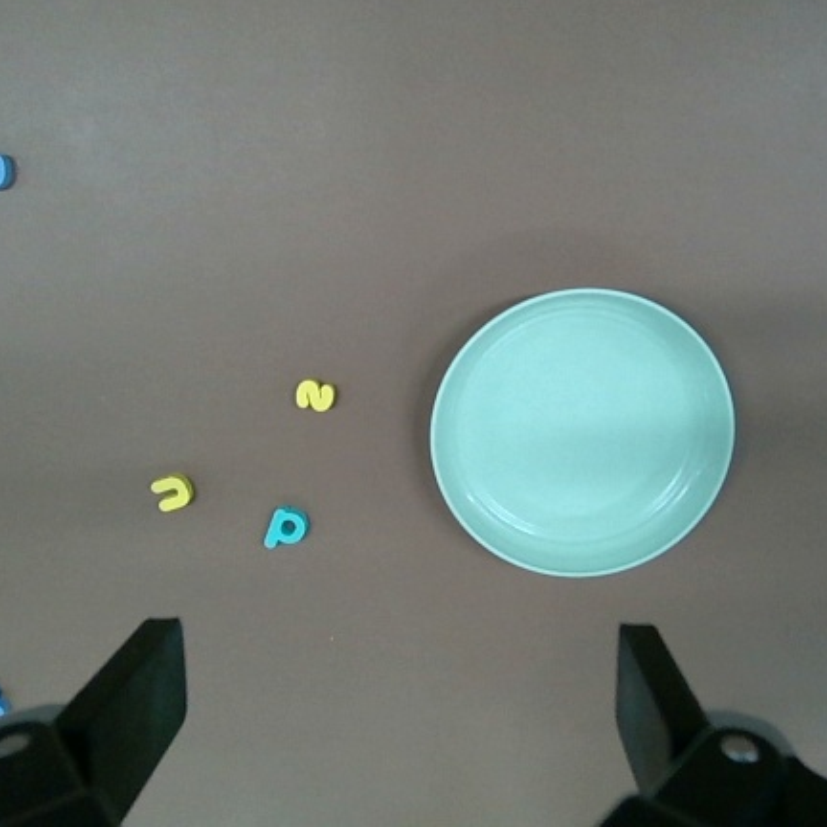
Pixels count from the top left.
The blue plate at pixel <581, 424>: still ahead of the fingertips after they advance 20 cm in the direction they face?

Yes

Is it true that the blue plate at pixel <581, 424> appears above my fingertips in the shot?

Yes

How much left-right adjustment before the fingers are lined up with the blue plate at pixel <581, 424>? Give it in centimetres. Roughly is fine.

right: 10

